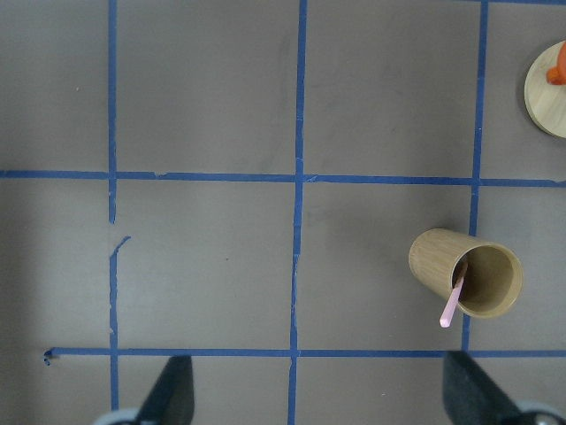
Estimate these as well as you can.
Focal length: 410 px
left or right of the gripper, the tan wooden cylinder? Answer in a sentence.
Relative to the gripper, the tan wooden cylinder is on the right.
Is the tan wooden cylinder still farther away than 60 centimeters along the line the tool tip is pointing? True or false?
False
